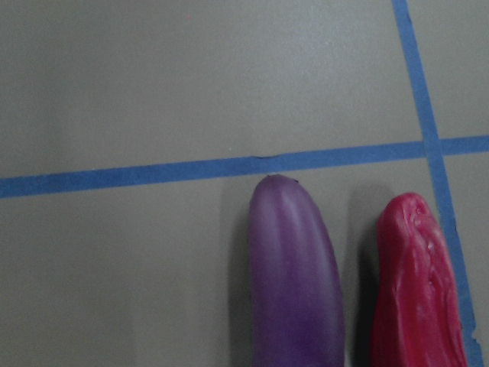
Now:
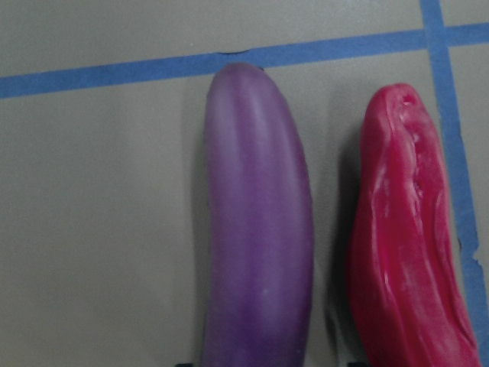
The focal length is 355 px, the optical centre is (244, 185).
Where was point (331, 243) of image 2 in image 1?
[354, 328]
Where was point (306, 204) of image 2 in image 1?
[340, 301]
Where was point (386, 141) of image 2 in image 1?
[406, 245]
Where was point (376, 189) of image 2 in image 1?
[398, 287]
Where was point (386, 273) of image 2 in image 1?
[412, 363]
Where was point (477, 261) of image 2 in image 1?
[475, 339]
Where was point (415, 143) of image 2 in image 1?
[428, 246]
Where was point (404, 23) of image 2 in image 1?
[407, 135]
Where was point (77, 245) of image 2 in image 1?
[121, 335]
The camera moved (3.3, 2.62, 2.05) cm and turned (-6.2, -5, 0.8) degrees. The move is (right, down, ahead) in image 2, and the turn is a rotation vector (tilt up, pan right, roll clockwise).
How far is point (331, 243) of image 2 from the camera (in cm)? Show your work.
Same point in image 1: (354, 328)
Lens distortion: small
Corrected for the turn = (354, 328) rotated by (6.2, 5, -0.8) degrees = (386, 287)
Shift in x = 386 - 331 = 55 px
Pixels from centre = 386 - 244 = 142 px
Depth = (focal length · move right - pixels from centre · move ahead) / shift = (355 · 3.3 - 142 · 2.05) / 55 = (1171.5 - 291.1) / 55 = 880.4 / 55 = 16.0 cm
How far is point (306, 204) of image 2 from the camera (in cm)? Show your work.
Same point in image 1: (340, 301)
Lens distortion: small
Corrected for the turn = (340, 301) rotated by (6.2, 5, -0.8) degrees = (372, 261)
Shift in x = 372 - 306 = 66 px
Pixels from centre = 372 - 244 = 128 px
Depth = (focal length · move right - pixels from centre · move ahead) / shift = (355 · 3.3 - 128 · 2.05) / 66 = (1171.5 - 262.4) / 66 = 909.1 / 66 = 13.8 cm
